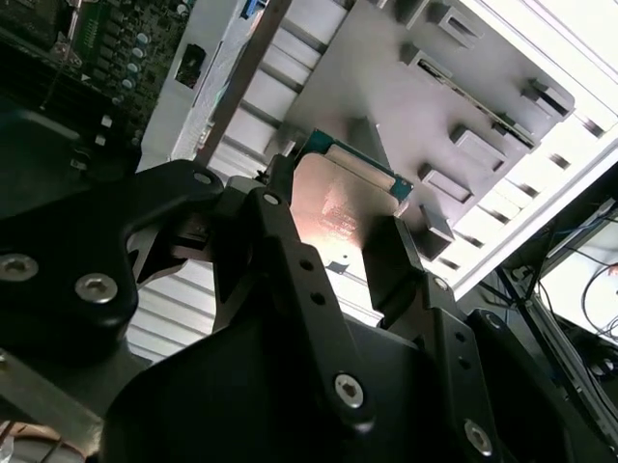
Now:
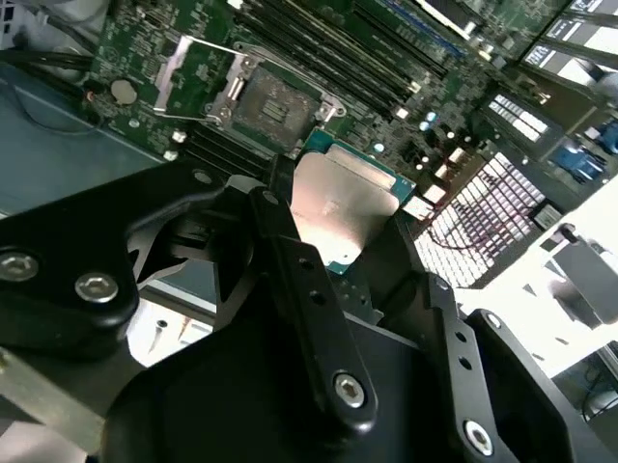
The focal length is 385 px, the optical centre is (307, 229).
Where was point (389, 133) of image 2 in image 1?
[154, 23]
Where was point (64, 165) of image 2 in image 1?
out of view
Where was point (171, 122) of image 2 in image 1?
out of view
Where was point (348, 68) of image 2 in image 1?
out of view
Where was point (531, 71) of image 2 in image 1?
out of view
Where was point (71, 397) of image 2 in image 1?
on the gripper
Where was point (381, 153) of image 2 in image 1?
[153, 48]
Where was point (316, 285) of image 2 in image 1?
on the gripper
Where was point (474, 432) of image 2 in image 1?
on the gripper
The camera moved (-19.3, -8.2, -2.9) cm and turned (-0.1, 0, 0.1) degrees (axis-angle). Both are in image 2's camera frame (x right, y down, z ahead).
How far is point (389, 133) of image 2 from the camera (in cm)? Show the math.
Match in image 1: (154, 23)
Lens distortion: small
Corrected for the turn = (154, 23) rotated by (0.1, 0, -0.1) degrees = (153, 22)
Shift in x = 153 − 389 = -236 px
Pixels from centre = 153 − 307 = -154 px
Depth = (focal length × move right − pixels from centre × move ahead) / shift = (385 × (-19.3) − (-154) × (-2.9)) / (-236) = (-7430.5 − 446.6) / (-236) = -7877.1 / (-236) = 33.4 cm
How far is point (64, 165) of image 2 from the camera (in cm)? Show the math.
Match in image 1: out of view, so can't triangulate
Depth ≈ 27.1 cm
